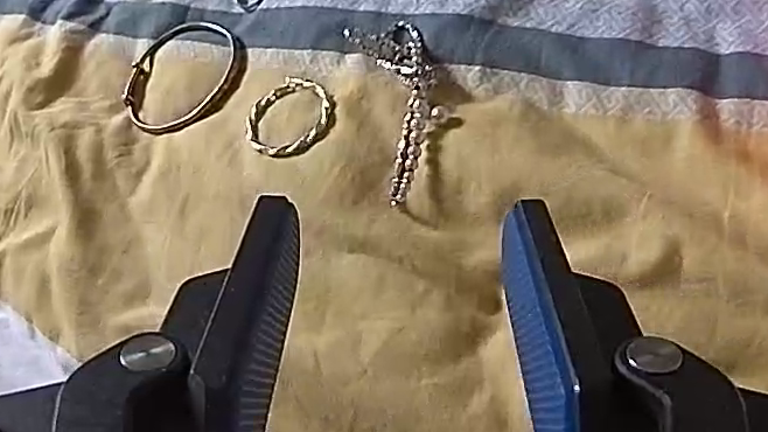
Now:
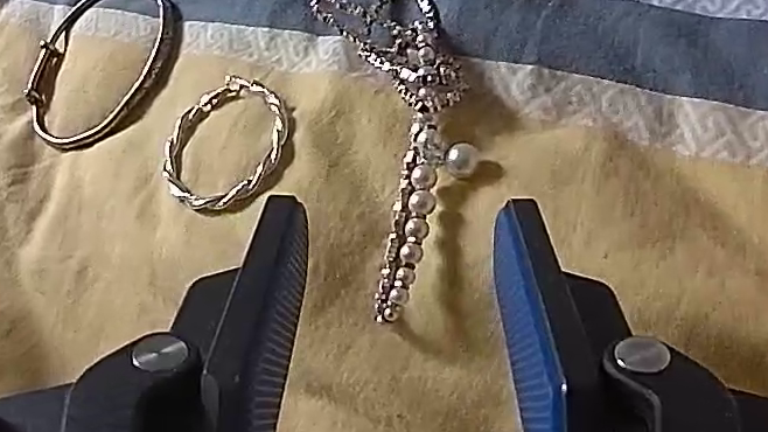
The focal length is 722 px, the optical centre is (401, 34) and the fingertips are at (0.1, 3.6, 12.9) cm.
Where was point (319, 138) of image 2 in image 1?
[351, 110]
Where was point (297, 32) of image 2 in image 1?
[331, 51]
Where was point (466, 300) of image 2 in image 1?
[443, 192]
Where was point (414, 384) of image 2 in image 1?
[414, 239]
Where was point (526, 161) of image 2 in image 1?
[476, 117]
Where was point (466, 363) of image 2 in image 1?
[445, 228]
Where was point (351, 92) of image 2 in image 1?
[370, 84]
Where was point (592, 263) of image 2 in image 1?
[514, 166]
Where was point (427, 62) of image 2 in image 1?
[417, 65]
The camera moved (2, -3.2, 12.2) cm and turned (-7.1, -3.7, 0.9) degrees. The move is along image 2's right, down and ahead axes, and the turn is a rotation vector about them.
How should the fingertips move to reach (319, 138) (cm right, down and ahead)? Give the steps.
Match in image 1: (351, 110)
Lens distortion: small
Corrected for the turn = (351, 110) rotated by (7.1, 3.7, -0.9) degrees = (398, 21)
Parallax in y = 21 - 138 = -117 px
Pixels from centre = 21 - 34 = -13 px
Depth = (focal length * move down - pixels from centre * move ahead) / parallax = (722 * (-3.2) - (-13) * 12.2) / (-117) = (-2310.4 - (-158.6)) / (-117) = -2151.8 / (-117) = 18.4 cm
Right of the camera = (x - centre x) * depth / focal length = (319 - 401) * 18.4 / 722 = -2.1 cm
Down from the camera = (y - centre y) * depth / focal length = (138 - 34) * 18.4 / 722 = 2.7 cm
Offset = (right, down, depth) - fingertips = (-2.1, 2.7, 18.4) - (0.1, 3.6, 12.9) = (-2.2, -0.9, 5.5) cm
If I closed now, would that point be between the fingertips? no
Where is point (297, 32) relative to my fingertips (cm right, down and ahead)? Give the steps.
Match in image 1: (331, 51)
Lens distortion: small
Corrected for the turn = (331, 51) rotated by (7.1, 3.7, -0.9) degrees = (377, -38)
Parallax in x = 377 - 297 = 80 px
Pixels from centre = 377 - 401 = -24 px
Depth = (focal length * move right - pixels from centre * move ahead) / parallax = (722 * 2 - (-24) * 12.2) / 80 = (1444 - (-292.8)) / 80 = 1736.8 / 80 = 21.7 cm
Right of the camera = (x - centre x) * depth / focal length = (297 - 401) * 21.7 / 722 = -3.1 cm
Down from the camera = (y - centre y) * depth / focal length = (32 - 34) * 21.7 / 722 = -0.1 cm
Offset = (right, down, depth) - fingertips = (-3.1, -0.1, 21.7) - (0.1, 3.6, 12.9) = (-3.2, -3.7, 8.8) cm
If I closed now, would that point be between the fingertips? no
